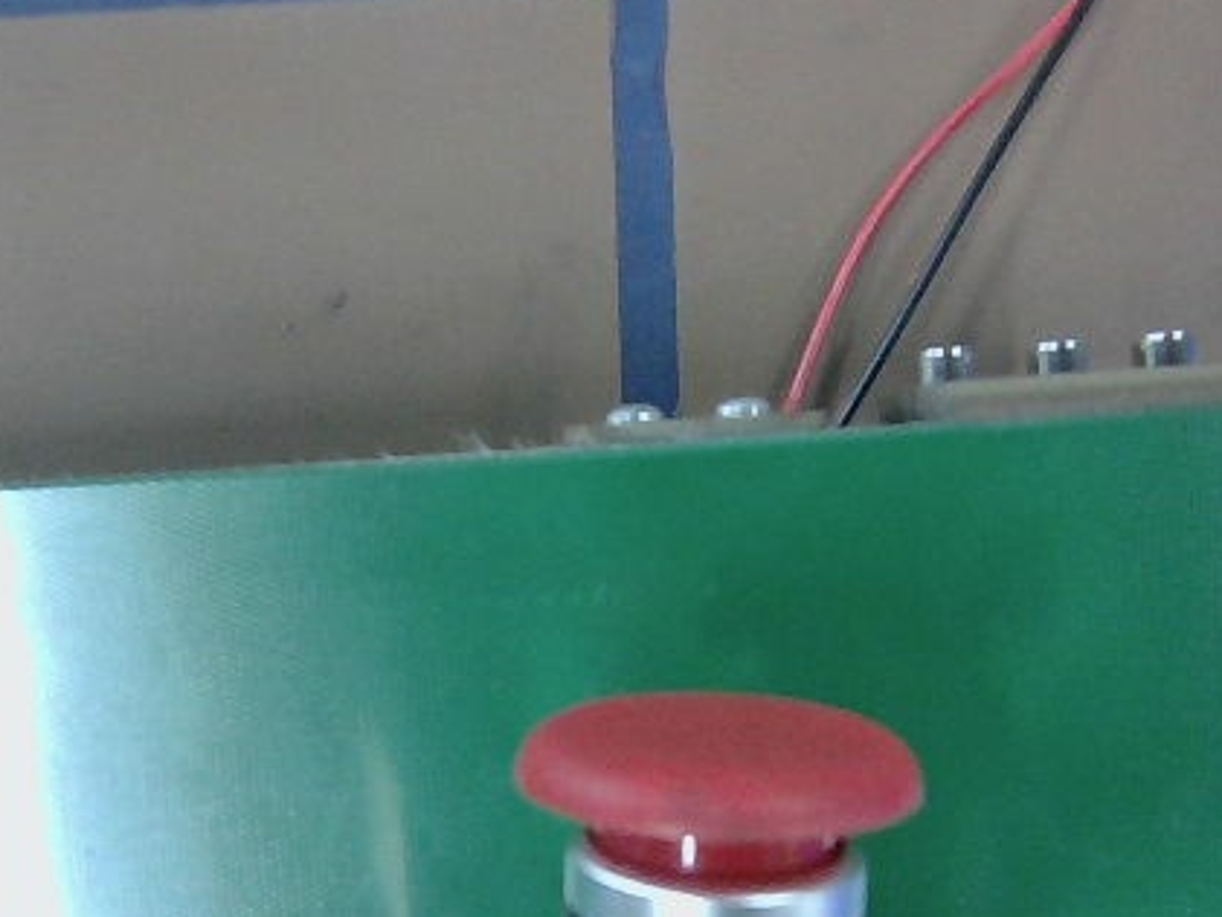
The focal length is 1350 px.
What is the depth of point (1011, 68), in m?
0.235
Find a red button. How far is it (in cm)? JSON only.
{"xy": [695, 784], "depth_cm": 13.5}
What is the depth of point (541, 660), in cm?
17.8
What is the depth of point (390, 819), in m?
0.182
